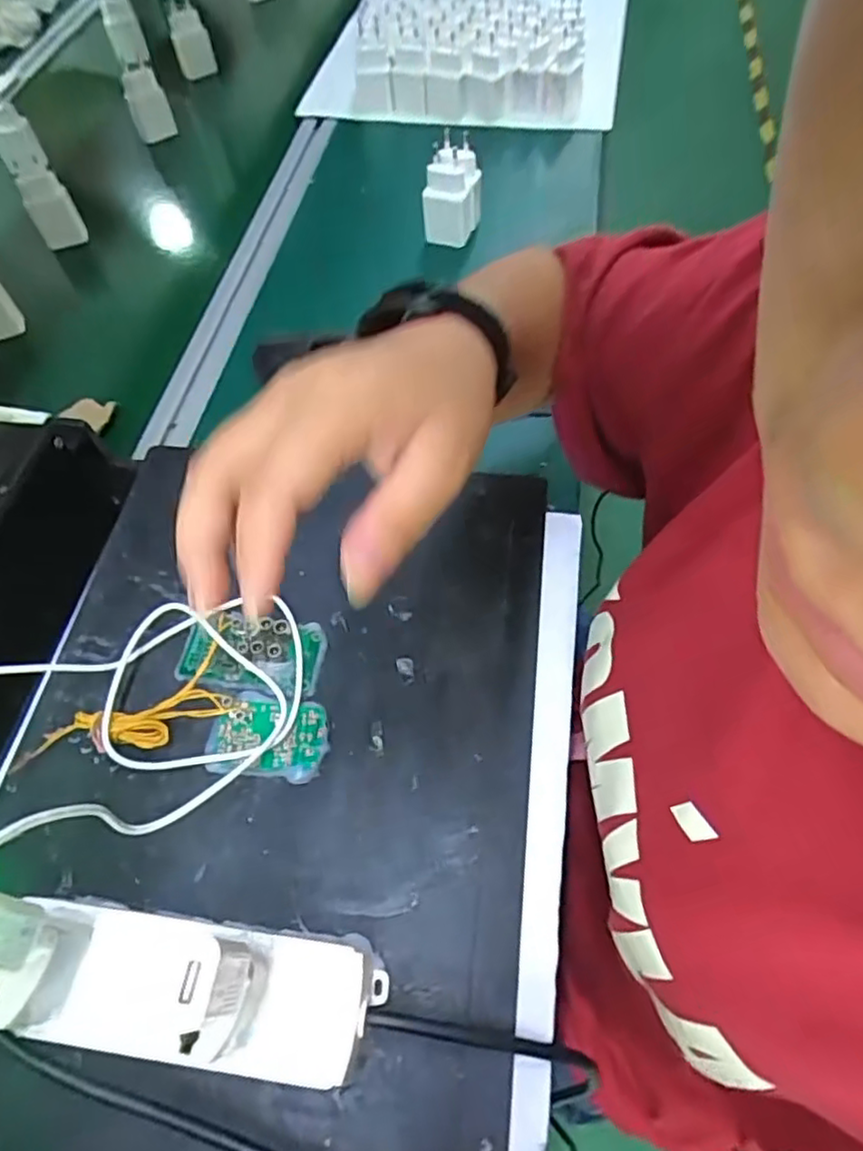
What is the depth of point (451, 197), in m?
0.553
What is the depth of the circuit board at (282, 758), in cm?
37.1
